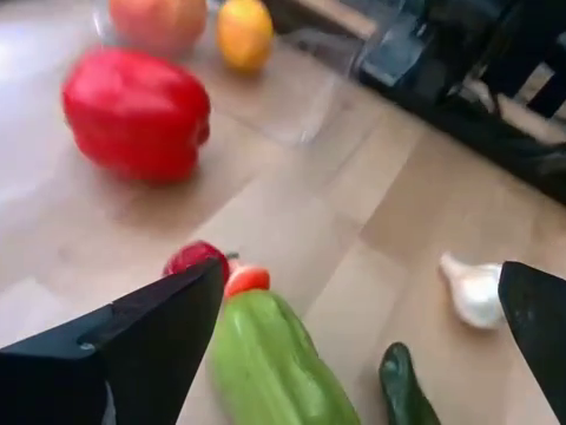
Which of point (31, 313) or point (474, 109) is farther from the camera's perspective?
point (474, 109)

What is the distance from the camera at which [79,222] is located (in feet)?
0.81

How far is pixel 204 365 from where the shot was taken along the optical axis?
0.21 meters

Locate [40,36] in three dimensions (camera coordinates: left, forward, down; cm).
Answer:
(20.9, 35.3, -15.3)

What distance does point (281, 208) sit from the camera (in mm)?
291

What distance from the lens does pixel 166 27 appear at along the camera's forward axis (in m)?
0.34

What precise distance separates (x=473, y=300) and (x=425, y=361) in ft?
0.17

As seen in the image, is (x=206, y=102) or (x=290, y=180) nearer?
(x=206, y=102)

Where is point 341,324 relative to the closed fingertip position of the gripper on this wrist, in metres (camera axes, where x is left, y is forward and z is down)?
(-0.017, 0.134, 0.051)

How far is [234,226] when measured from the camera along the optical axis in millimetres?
271

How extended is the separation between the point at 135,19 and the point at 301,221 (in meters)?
0.22

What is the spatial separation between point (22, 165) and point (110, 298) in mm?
115

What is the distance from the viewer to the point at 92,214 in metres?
0.25

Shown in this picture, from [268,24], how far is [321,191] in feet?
0.58

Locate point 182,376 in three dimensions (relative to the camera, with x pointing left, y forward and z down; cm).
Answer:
(2.4, 9.3, 3.9)

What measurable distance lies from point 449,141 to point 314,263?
0.791ft

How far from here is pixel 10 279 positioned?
8.61 inches

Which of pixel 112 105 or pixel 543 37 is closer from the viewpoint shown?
pixel 112 105

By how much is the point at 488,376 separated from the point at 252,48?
330mm

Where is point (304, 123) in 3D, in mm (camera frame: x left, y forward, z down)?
(-22, 362, -84)

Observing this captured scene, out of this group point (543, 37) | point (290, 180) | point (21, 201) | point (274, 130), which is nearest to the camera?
point (21, 201)

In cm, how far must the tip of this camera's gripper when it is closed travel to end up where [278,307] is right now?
9.1

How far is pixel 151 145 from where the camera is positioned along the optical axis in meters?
0.24

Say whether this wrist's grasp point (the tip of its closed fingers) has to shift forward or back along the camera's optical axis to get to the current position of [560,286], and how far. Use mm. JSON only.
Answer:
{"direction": "back", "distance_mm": 28}

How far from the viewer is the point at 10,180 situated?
10.11 inches

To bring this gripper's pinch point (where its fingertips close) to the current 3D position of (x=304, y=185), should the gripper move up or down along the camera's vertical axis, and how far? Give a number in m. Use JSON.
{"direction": "up", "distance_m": 0.042}

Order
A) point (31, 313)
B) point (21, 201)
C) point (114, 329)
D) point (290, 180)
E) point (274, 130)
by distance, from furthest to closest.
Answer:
point (274, 130) → point (290, 180) → point (21, 201) → point (31, 313) → point (114, 329)
